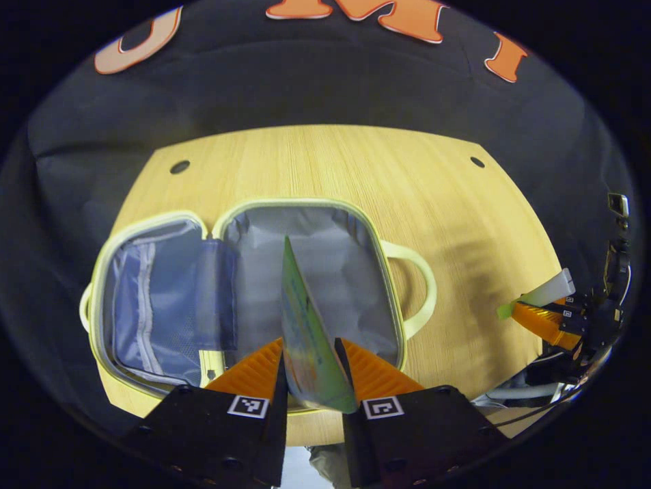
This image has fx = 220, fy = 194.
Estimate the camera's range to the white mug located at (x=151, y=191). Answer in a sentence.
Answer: I can't see the white mug here.
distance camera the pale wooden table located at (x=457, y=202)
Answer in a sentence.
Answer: The camera is 16.7 inches from the pale wooden table located at (x=457, y=202).
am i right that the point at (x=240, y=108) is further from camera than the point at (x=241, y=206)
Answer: yes
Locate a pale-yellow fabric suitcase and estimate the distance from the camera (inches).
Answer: (x=245, y=291), 11.1 inches
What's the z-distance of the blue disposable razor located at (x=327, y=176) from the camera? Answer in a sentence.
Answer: I can't tell, because I don't see any blue disposable razor.
